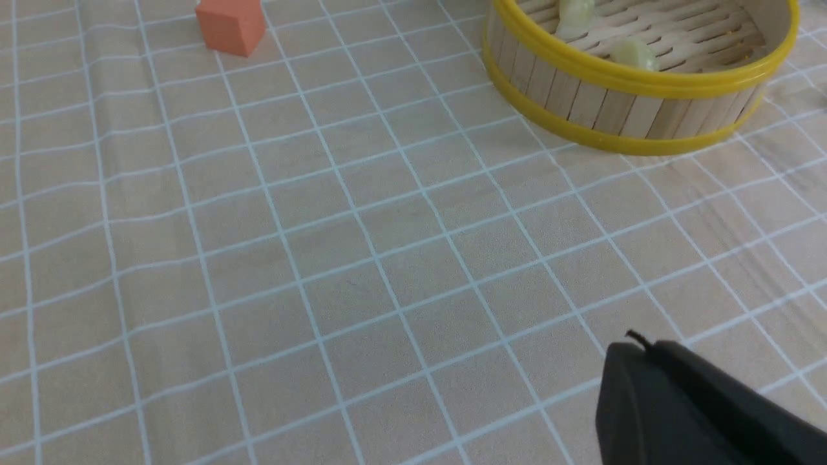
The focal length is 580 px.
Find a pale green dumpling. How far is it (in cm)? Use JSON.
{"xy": [630, 52], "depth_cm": 39.6}
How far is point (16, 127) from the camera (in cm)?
40.1
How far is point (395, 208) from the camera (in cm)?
37.7
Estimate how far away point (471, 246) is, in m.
0.363
